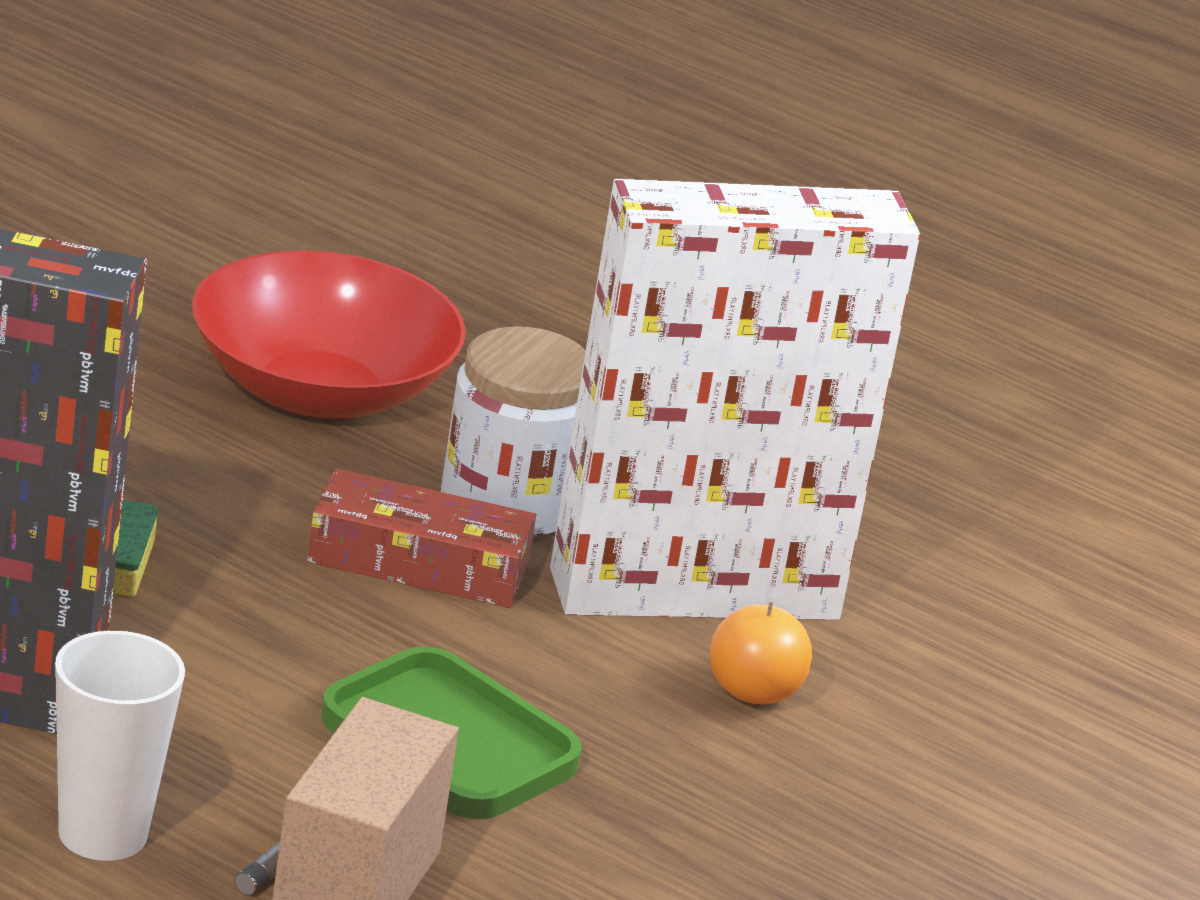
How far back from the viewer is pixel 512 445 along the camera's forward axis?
8.620 ft

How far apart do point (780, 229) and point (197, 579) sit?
42.1cm

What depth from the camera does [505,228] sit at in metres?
3.03

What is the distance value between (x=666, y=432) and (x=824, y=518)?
0.409ft

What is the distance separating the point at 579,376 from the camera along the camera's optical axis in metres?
2.63

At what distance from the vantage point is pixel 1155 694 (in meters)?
2.62

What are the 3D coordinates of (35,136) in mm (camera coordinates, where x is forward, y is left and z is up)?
(3046, 409, 227)

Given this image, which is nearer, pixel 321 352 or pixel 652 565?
pixel 652 565

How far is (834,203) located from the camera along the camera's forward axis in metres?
2.52

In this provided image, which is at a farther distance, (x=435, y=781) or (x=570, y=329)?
(x=570, y=329)

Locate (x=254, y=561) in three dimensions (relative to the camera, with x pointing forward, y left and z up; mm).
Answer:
(2603, 214, -69)

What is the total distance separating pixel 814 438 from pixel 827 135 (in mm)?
714

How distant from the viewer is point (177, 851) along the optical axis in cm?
233.7

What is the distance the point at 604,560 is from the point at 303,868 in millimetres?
392

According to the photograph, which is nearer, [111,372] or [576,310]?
[111,372]

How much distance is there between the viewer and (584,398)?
256.5 cm

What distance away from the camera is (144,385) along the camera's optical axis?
276.6 cm
